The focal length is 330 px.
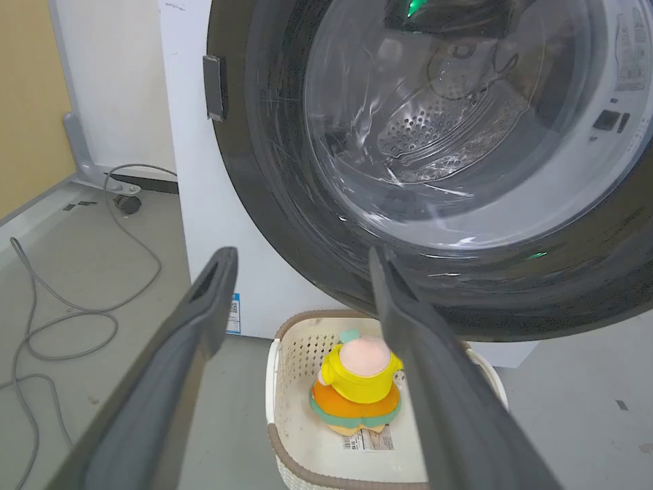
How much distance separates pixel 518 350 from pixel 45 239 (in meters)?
1.093

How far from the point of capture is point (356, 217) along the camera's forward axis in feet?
1.505

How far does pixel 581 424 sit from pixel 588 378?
11.8 cm

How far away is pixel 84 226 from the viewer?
2.816ft

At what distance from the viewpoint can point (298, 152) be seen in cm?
39.0

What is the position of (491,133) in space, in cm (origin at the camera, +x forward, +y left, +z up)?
(42.6, -20.9, 14.2)

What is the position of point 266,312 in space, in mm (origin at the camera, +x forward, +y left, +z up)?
(574, 104, -117)

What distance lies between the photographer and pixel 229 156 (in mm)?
369

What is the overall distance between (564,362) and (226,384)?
2.246 ft

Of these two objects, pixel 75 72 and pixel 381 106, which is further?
pixel 75 72

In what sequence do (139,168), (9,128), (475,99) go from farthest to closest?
1. (139,168)
2. (9,128)
3. (475,99)

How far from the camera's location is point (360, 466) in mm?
496

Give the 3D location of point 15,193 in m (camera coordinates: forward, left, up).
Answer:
(0.743, 0.749, 0.123)

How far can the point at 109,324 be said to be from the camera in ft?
2.076

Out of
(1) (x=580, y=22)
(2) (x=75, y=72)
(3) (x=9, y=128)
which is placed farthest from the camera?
(2) (x=75, y=72)

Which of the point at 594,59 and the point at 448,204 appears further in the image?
the point at 448,204

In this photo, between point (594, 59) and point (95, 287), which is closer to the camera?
point (594, 59)

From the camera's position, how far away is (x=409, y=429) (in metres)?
0.547

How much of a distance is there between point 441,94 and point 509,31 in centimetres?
9.1

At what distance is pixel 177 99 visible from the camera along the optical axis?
364 mm

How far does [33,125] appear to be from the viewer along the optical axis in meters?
0.751

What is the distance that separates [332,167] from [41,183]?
83.9 cm

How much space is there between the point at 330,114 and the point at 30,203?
851 mm
